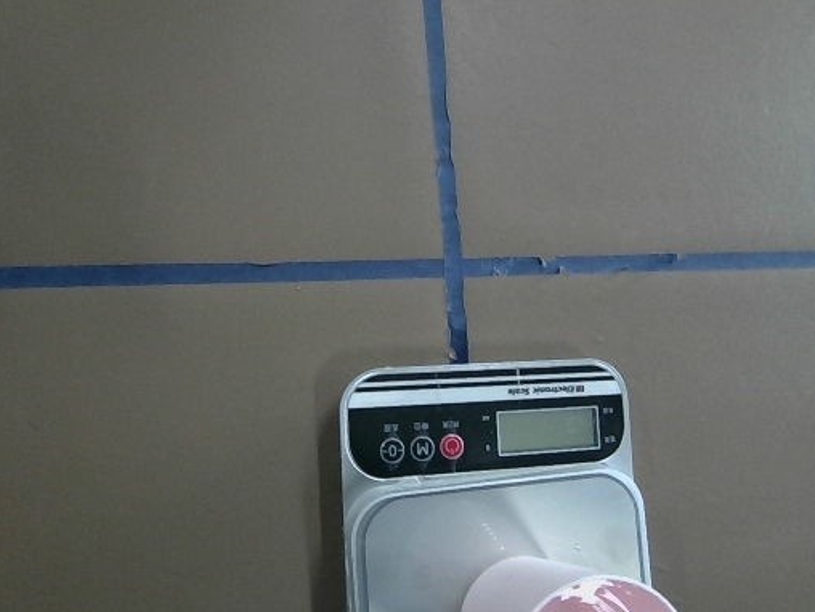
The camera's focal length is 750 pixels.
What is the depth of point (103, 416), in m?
0.342
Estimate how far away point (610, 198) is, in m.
0.416
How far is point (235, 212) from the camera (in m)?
0.365
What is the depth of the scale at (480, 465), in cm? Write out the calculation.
Physical size ~ 14.6 cm
Edges: (346, 533), (644, 519)
Size in pixels = sqrt((644 - 346)**2 + (533 - 519)**2) = 298 px
Distance from the camera = focal length * physical size / size in pixels = 750 * 14.6 / 298 = 36.7 cm
